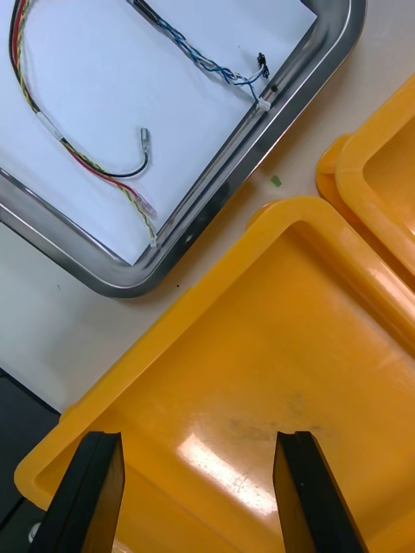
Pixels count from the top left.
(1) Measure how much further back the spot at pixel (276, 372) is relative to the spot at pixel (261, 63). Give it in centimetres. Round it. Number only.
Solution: 7
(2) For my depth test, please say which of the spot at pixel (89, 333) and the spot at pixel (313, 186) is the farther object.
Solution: spot at pixel (89, 333)
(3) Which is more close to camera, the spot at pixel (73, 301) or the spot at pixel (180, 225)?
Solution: spot at pixel (180, 225)
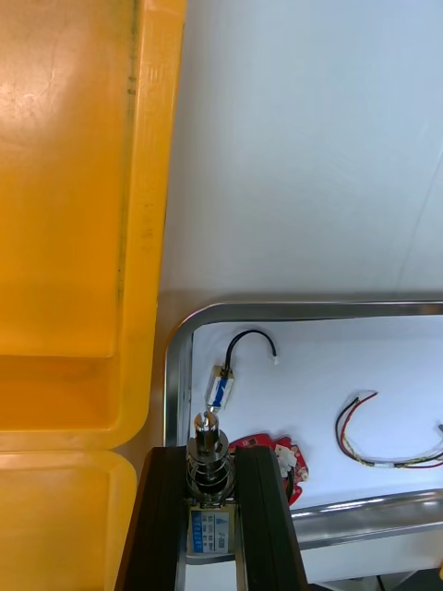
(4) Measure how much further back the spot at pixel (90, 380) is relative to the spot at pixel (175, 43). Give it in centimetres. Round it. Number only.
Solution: 10
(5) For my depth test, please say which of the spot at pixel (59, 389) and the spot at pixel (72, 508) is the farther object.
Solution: spot at pixel (72, 508)
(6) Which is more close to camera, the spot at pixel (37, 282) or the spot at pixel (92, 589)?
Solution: spot at pixel (37, 282)
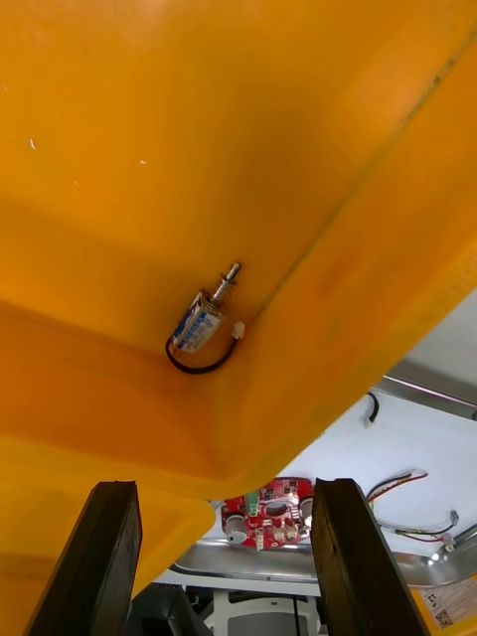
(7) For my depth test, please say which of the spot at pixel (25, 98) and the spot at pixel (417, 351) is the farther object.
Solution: spot at pixel (417, 351)
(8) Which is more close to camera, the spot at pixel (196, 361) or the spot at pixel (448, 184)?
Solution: spot at pixel (448, 184)
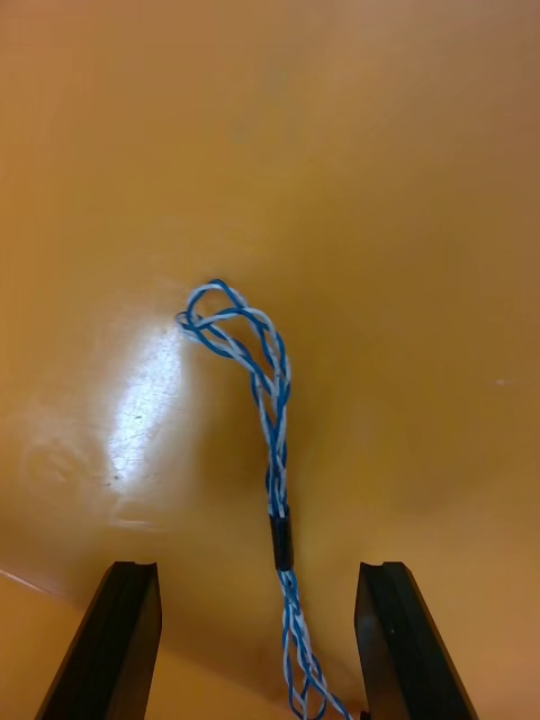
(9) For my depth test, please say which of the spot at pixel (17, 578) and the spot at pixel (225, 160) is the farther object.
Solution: spot at pixel (17, 578)
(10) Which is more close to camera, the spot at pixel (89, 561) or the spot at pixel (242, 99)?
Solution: spot at pixel (242, 99)
